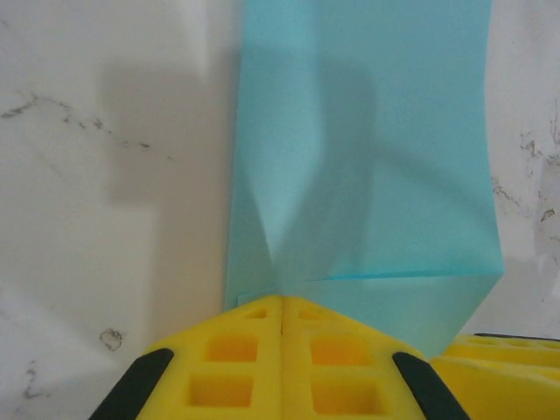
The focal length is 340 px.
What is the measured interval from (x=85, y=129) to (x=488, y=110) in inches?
5.43

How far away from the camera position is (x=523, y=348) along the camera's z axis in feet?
0.365

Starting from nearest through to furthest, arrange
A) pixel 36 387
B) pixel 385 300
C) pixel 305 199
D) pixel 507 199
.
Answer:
1. pixel 36 387
2. pixel 305 199
3. pixel 385 300
4. pixel 507 199

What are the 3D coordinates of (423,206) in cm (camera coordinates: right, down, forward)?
(5.0, -0.1, 11.9)

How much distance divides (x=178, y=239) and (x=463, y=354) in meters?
0.097

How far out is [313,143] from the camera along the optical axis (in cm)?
9.1

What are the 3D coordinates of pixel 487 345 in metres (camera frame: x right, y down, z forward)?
(0.070, 0.046, 0.113)

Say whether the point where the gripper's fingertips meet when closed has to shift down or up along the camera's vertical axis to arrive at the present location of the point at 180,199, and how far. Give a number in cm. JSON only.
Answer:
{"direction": "up", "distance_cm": 3.2}

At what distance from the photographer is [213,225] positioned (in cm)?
8.0

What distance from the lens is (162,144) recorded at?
0.072 m

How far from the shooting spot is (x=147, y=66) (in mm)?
68

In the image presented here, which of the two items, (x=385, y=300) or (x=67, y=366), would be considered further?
(x=385, y=300)

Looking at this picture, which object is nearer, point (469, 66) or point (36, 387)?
point (36, 387)

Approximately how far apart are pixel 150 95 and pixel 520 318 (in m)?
0.202

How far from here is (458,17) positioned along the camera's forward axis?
4.54 inches

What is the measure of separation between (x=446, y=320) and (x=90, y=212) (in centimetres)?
13.4

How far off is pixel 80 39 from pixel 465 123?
0.122 metres

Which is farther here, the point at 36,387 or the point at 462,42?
the point at 462,42

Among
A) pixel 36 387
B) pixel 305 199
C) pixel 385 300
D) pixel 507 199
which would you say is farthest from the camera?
pixel 507 199

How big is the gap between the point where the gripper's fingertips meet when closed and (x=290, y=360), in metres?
0.035

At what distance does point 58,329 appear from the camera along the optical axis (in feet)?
0.219

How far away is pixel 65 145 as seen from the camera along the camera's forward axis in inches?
2.47

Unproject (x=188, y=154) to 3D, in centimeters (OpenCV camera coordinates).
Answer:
(-2.0, -1.2, 7.5)

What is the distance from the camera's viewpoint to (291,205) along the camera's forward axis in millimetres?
91

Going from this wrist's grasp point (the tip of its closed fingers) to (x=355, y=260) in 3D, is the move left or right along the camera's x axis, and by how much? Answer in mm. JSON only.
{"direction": "right", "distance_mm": 23}

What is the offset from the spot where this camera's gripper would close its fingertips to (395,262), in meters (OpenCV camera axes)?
(0.039, -0.012, 0.020)

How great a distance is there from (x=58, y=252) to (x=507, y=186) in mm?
166
